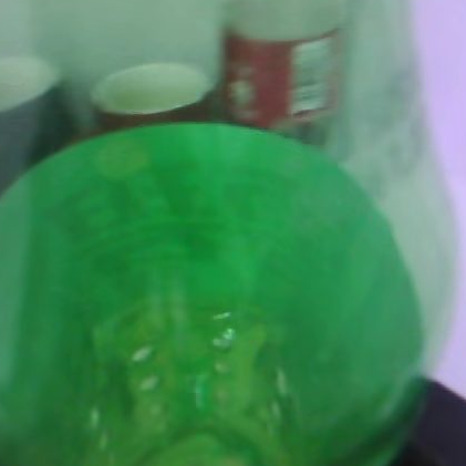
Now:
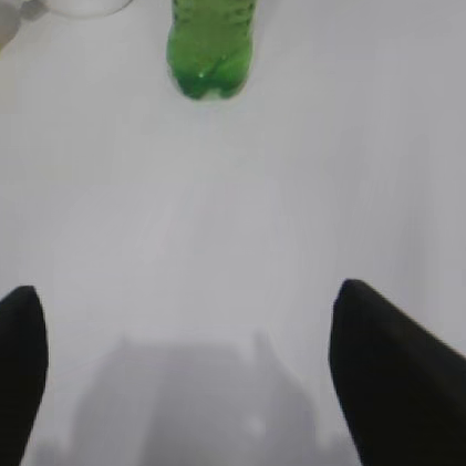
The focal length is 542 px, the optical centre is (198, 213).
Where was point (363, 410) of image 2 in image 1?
on the gripper
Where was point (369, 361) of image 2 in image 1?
on the gripper
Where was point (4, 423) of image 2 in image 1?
on the gripper
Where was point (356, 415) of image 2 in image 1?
on the gripper
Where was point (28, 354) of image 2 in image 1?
on the gripper
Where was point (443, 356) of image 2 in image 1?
on the gripper
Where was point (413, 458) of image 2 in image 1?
on the gripper
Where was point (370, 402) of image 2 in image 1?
on the gripper
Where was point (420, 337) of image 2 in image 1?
on the gripper
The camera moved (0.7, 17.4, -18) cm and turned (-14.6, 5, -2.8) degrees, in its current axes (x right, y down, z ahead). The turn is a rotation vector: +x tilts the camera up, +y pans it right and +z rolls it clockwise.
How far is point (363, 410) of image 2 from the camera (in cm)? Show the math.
Match in image 1: it moves with the camera, so can't triangulate
Depth by eye ≈ 10.3 cm
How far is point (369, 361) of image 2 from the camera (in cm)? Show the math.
Match in image 1: it moves with the camera, so can't triangulate
Depth by eye ≈ 9.9 cm
